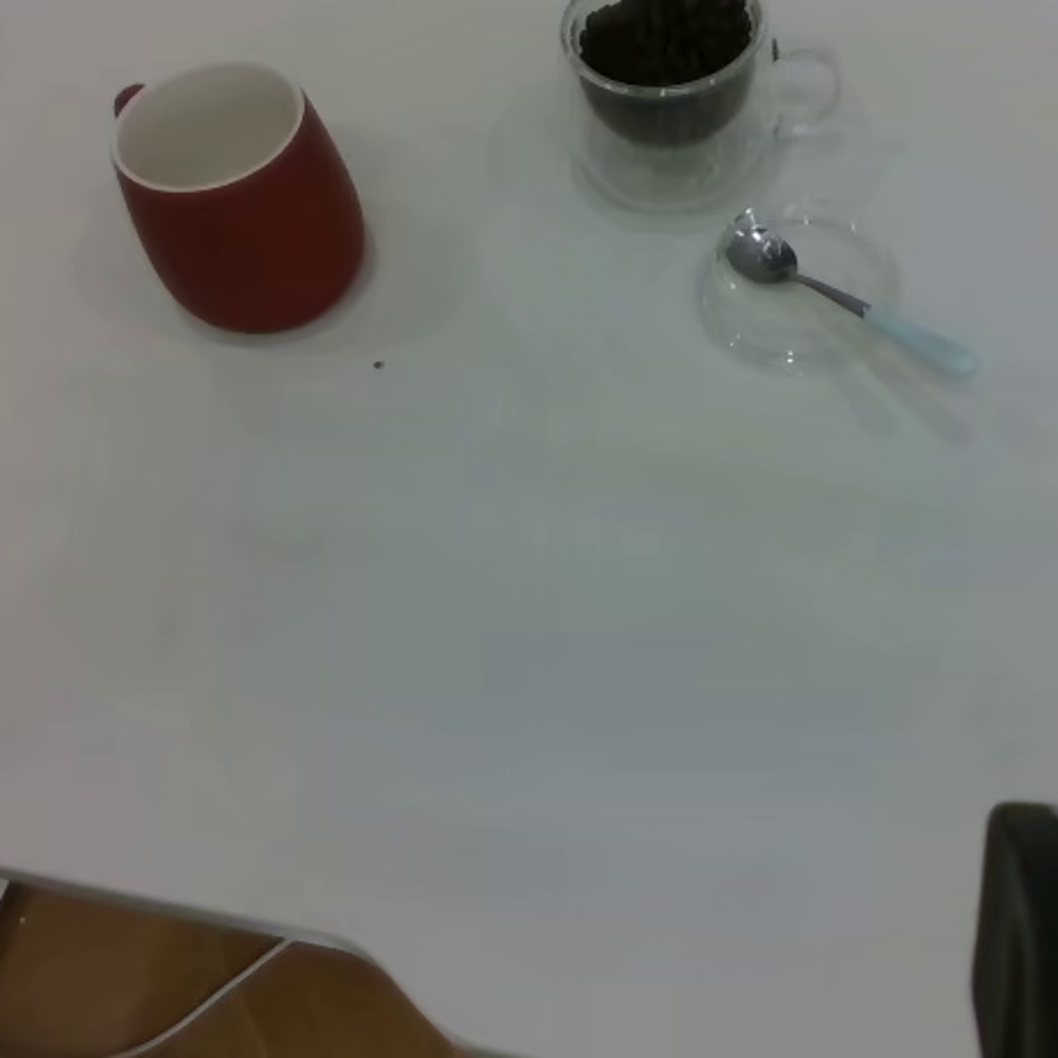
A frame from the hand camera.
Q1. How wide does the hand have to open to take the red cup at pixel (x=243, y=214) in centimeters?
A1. Looks like 8.9 centimeters.

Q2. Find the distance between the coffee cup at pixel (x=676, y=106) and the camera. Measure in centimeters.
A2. Around 57.3 centimeters.

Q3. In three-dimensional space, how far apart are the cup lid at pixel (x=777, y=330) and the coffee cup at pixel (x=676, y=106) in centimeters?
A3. Around 10.1 centimeters, point to point.

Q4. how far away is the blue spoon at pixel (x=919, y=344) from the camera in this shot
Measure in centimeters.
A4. Close to 57.1 centimeters.

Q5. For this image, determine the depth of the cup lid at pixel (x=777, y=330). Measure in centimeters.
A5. 58.4 centimeters from the camera.

